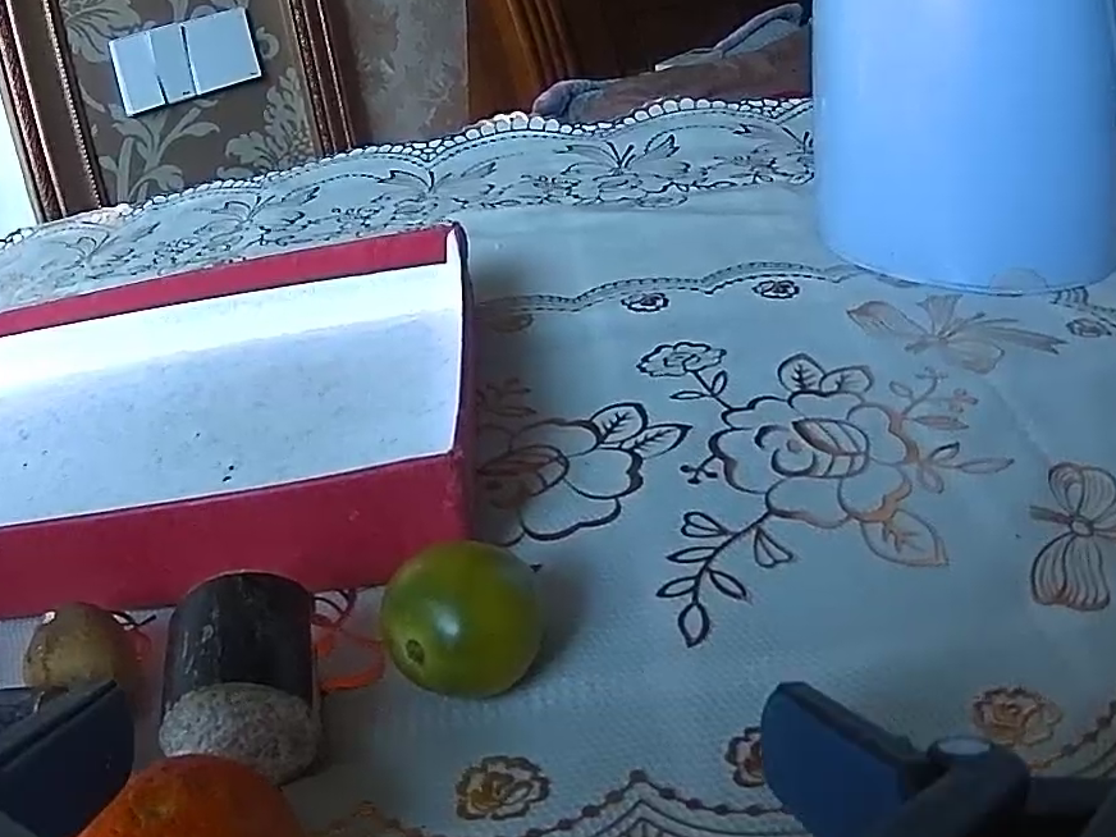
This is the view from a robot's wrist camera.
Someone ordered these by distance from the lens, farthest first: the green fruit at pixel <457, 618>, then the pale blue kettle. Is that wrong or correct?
wrong

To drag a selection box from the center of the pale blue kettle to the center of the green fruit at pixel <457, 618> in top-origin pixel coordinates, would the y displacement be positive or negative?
positive

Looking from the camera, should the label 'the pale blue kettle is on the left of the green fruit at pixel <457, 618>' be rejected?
yes

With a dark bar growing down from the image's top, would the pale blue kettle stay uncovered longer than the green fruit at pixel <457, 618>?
no

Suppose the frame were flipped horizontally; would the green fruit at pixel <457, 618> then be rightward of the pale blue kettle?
yes

